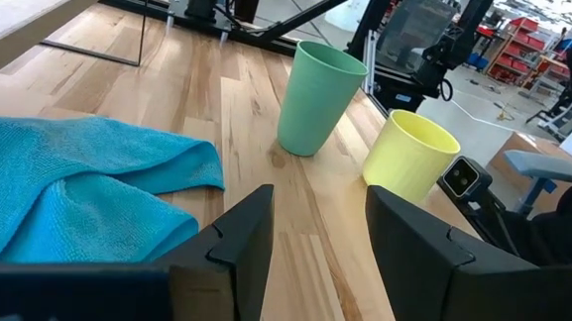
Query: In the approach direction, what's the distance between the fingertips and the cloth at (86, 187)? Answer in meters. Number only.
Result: 0.096
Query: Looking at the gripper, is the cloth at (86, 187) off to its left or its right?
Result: left
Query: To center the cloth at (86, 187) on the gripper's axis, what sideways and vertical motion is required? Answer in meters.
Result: left by 0.153, down by 0.045
